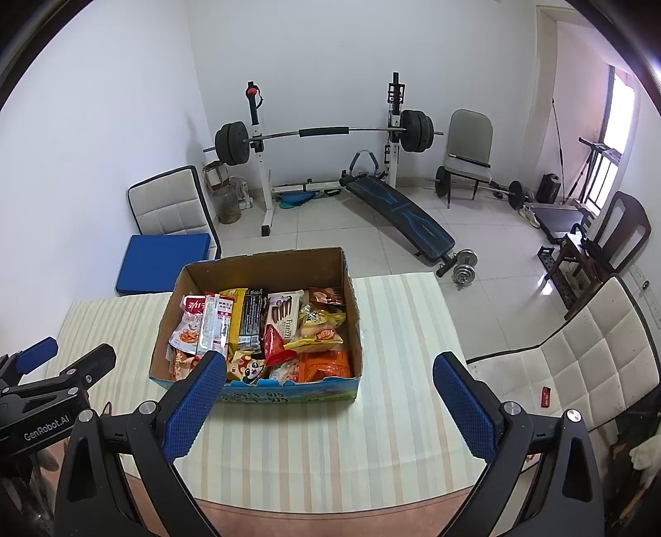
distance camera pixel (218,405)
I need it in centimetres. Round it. Looks like 39 cm.
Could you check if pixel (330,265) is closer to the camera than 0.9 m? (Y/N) Y
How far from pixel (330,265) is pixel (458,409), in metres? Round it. I'd say 0.42 m.
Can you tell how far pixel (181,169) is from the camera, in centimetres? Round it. The camera is 89 cm from pixel (181,169).
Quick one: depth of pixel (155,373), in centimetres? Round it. 33 cm from the camera.
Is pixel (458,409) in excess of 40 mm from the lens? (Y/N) Y
